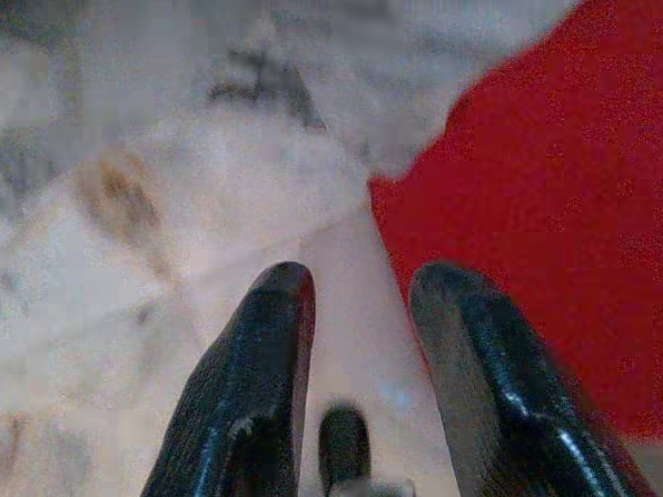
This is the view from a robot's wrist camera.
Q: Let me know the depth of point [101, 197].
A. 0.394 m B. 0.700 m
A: B. 0.700 m
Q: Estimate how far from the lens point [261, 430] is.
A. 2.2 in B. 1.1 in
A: A. 2.2 in
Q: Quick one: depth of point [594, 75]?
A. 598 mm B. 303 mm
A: B. 303 mm
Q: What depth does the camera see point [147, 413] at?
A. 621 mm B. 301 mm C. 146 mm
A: A. 621 mm
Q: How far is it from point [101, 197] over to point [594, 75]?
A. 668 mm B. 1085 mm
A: A. 668 mm
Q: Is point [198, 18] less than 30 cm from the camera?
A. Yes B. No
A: B. No
